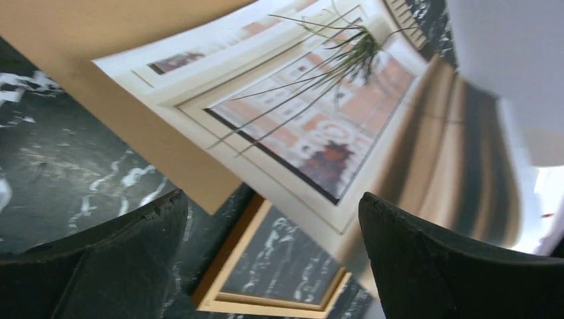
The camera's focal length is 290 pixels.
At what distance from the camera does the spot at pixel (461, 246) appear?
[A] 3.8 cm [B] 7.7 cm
B

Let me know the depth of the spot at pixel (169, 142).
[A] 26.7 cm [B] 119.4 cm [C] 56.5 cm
A

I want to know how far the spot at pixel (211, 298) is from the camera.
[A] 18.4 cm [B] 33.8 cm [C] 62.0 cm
B

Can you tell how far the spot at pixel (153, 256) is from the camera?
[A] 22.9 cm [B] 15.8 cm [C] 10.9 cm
C

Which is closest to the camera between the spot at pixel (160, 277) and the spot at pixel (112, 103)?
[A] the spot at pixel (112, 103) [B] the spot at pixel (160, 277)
B

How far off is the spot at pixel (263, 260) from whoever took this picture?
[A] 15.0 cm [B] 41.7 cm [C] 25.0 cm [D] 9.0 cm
B

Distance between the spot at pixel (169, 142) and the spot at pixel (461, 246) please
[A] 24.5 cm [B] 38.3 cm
A

